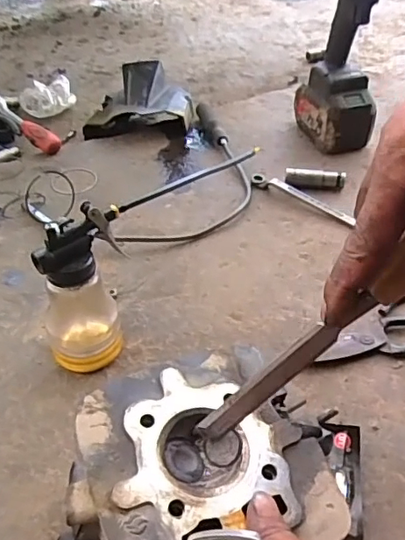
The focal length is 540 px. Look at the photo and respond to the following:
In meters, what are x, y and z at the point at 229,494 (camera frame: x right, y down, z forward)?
(0.017, 0.142, 0.333)

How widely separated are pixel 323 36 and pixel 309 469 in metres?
1.048

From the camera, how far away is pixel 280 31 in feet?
3.930

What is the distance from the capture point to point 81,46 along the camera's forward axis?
1136mm

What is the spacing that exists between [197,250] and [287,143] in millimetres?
279

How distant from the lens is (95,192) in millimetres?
736

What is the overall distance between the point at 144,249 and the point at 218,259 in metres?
0.089

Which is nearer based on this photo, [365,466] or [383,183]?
[383,183]

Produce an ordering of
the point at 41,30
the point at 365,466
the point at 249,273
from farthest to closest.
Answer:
the point at 41,30 > the point at 249,273 > the point at 365,466

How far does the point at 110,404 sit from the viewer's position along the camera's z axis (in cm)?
37.0

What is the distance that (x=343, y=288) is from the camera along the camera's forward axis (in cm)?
27.6

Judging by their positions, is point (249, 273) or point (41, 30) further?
point (41, 30)

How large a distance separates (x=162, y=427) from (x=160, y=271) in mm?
278

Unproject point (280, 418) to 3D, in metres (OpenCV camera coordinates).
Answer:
(0.054, 0.104, 0.372)

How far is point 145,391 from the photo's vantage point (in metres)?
0.377

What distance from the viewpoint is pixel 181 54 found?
111.3 cm

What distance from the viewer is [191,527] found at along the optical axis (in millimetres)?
320

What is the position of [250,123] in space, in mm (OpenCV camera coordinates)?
(76, -233, 876)

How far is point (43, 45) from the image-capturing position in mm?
1131

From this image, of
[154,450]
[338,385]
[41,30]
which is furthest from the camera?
[41,30]

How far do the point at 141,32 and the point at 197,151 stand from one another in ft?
1.686

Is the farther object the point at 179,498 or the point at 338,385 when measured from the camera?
the point at 338,385

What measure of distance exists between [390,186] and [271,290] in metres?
0.336
